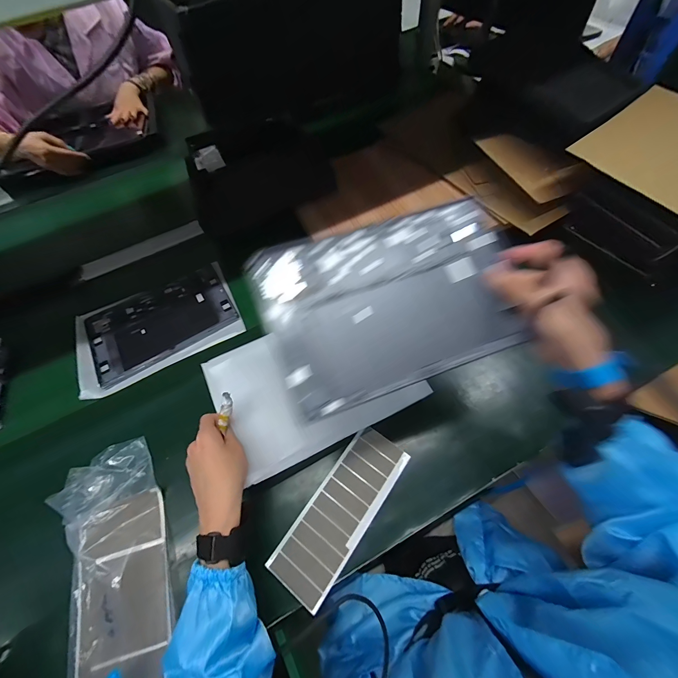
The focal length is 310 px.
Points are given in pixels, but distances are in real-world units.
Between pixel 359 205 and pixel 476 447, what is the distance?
506 mm

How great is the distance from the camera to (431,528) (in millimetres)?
548

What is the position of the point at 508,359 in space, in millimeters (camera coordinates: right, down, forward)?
(257, 31, 474)

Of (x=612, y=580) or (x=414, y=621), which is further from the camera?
(x=414, y=621)

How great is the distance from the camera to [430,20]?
952 millimetres

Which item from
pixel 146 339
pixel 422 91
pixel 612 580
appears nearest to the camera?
pixel 612 580

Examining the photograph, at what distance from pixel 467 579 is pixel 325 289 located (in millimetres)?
464

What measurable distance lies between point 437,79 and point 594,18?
27.15 inches

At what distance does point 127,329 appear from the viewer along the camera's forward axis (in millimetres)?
582

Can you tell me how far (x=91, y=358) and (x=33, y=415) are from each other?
0.12 metres

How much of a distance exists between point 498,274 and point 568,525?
1.269ft

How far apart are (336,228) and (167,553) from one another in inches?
23.26

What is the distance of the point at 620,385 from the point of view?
290mm

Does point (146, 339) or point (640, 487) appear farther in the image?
point (146, 339)

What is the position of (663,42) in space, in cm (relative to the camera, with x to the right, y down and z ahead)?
(59.3, -54.3, 57.0)

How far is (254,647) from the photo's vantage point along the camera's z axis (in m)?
0.30

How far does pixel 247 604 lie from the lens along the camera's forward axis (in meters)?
0.32

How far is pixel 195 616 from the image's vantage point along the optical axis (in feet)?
0.96

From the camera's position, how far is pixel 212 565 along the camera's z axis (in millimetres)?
313

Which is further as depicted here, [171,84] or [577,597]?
[171,84]

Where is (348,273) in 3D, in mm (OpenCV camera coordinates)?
(10, -66, 313)

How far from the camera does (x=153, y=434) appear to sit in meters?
0.46

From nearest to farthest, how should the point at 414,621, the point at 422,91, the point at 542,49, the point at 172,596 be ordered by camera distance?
1. the point at 172,596
2. the point at 414,621
3. the point at 542,49
4. the point at 422,91
